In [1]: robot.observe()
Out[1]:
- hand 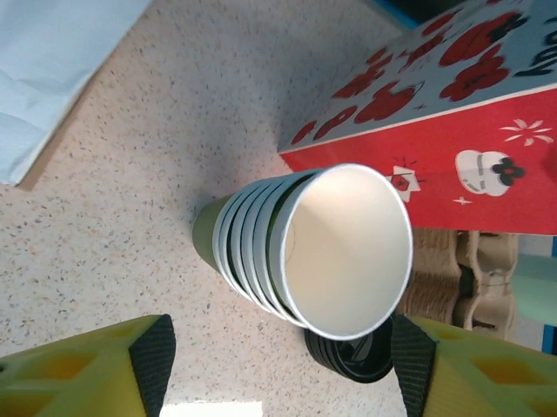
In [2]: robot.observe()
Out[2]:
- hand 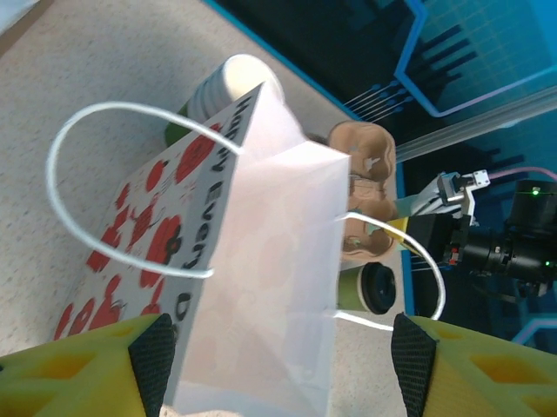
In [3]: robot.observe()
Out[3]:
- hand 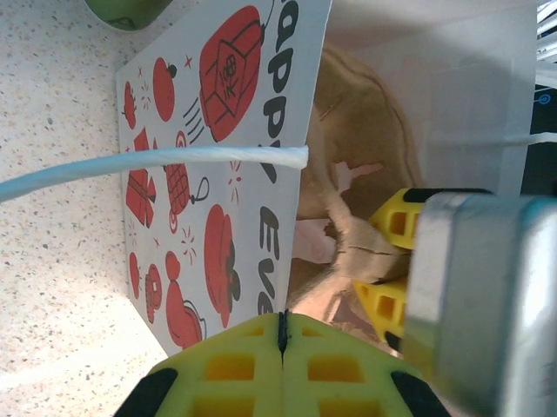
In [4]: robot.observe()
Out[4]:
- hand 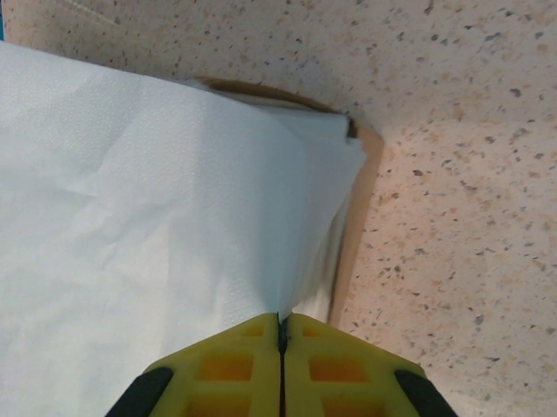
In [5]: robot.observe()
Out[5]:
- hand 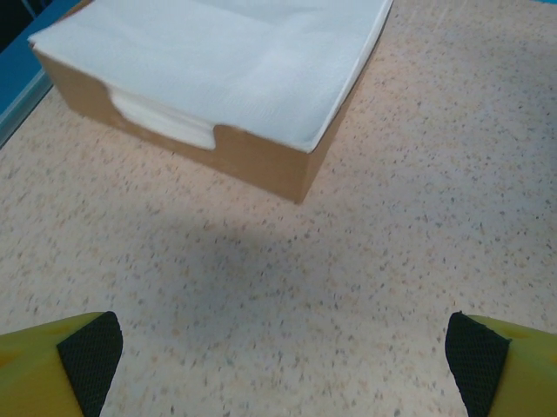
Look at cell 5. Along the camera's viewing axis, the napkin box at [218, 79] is 21.4 cm out.
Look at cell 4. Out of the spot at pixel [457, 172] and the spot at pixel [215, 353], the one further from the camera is the spot at pixel [457, 172].
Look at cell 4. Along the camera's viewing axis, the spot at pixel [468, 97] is 13.1 cm out.
